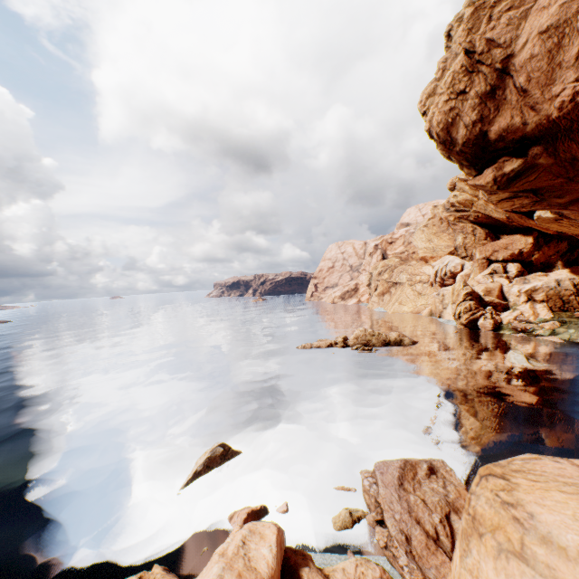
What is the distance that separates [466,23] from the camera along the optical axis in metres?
23.7

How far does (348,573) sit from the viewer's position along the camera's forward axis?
547cm

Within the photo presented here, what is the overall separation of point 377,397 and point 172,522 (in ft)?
57.0

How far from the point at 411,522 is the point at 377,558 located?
189 cm

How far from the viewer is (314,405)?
23.9 metres

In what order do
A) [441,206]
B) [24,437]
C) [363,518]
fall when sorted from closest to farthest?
[363,518], [24,437], [441,206]

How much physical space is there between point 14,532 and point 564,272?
70.7 metres

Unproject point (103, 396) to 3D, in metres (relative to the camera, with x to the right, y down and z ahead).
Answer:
(-18.50, 10.67, 28.81)

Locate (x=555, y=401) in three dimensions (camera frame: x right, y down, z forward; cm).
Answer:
(2028, 853, 2211)

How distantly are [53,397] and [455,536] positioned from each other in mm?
35421

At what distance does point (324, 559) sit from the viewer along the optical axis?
10734 millimetres

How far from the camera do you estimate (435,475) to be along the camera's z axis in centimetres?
1252

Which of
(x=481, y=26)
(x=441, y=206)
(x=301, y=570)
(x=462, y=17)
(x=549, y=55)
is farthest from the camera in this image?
(x=441, y=206)

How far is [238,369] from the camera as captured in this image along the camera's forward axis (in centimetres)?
3494

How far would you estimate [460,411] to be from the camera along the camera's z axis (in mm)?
21500

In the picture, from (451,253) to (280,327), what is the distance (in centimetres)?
4703

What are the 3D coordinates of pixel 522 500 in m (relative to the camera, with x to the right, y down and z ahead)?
(2.69, 2.44, 3.35)

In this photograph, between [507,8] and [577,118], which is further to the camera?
[507,8]

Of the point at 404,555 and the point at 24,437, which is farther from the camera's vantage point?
the point at 24,437

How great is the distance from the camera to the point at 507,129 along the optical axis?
75.3 ft

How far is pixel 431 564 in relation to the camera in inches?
376

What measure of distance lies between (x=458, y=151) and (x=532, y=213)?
102ft

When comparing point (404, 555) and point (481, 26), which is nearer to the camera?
point (404, 555)
